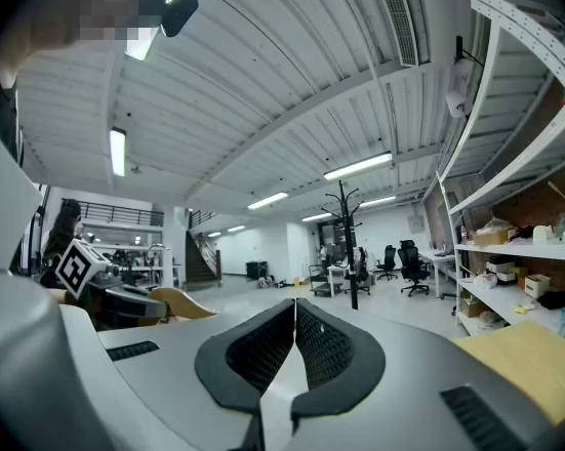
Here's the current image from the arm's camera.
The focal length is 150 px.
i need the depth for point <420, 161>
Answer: Estimated at 103.7 inches.
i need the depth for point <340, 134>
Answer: Estimated at 83.3 inches.
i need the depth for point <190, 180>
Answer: Estimated at 125.7 inches.
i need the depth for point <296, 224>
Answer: Estimated at 233.1 inches.
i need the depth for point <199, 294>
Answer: Estimated at 184.5 inches.
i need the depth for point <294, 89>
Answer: Estimated at 54.1 inches.
